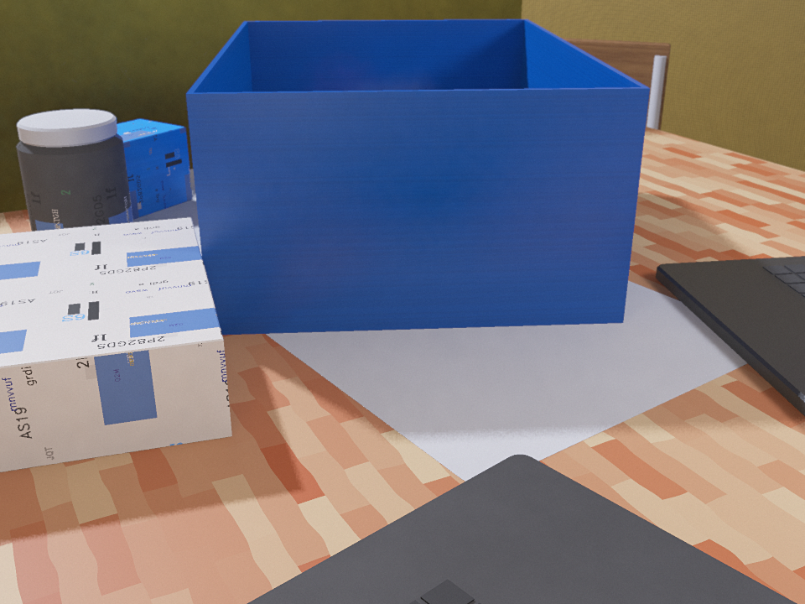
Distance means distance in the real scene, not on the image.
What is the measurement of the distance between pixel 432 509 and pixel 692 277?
36.6cm

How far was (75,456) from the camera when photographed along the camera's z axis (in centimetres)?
48.4

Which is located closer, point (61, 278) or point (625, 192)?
point (61, 278)

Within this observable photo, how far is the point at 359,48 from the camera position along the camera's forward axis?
94.0 centimetres

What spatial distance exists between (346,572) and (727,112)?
3.689m

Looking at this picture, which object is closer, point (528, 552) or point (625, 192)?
point (528, 552)

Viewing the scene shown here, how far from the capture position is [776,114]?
3620 millimetres

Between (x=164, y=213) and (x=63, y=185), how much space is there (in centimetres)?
17.0

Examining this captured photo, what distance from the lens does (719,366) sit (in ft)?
1.927

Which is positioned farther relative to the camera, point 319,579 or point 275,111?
point 275,111

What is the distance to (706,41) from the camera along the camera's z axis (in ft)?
11.849

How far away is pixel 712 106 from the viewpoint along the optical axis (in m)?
3.699

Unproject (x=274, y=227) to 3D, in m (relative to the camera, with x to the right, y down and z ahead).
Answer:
(-0.087, -0.050, 0.600)

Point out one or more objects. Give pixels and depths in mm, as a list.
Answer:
- jar [73,169]: 712 mm

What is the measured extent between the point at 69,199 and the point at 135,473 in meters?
0.327

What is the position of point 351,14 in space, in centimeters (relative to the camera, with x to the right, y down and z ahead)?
(-7.6, -43.1, 132.6)

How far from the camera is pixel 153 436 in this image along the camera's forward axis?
49.3 centimetres

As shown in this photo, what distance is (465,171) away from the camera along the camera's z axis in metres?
0.593
